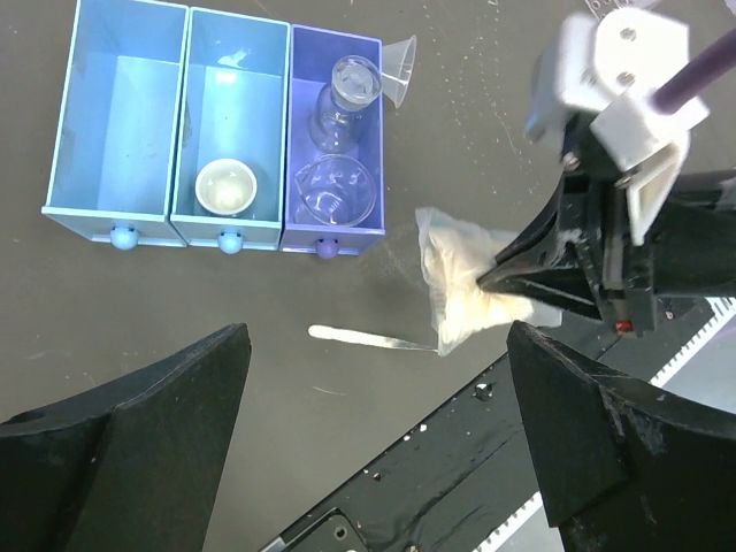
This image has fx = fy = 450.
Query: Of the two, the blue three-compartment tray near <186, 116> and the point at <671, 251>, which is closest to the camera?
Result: point at <671, 251>
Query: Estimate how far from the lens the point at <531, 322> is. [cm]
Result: 31.4
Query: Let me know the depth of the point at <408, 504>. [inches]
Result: 15.0
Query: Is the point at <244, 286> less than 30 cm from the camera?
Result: no
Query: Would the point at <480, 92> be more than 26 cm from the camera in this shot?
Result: yes
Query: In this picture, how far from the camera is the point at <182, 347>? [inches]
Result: 14.2
